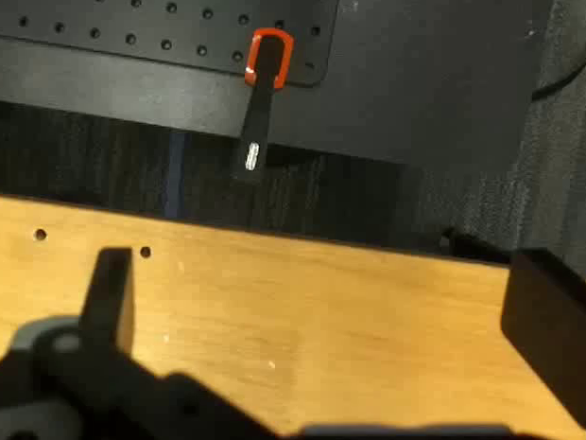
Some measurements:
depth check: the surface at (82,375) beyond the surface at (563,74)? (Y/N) N
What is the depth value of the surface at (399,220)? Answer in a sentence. In this image, the depth of the surface at (399,220) is roughly 136.0cm.
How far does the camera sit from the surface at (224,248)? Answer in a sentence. The distance between the lens and the surface at (224,248) is 51.6cm.
